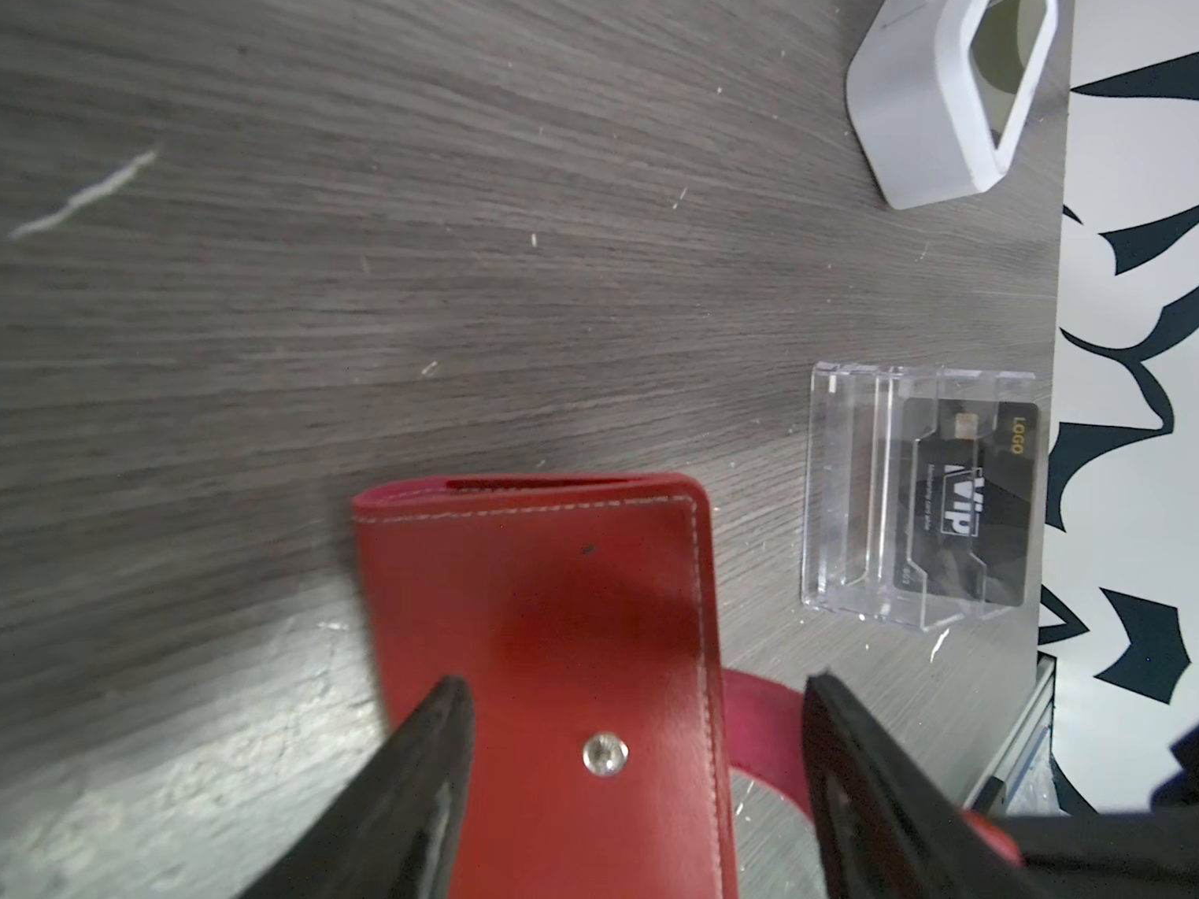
- Tell me the distance from the camera to the black VIP credit card.
- 0.231 m.
- Length of the black VIP credit card?
- 0.081 m.
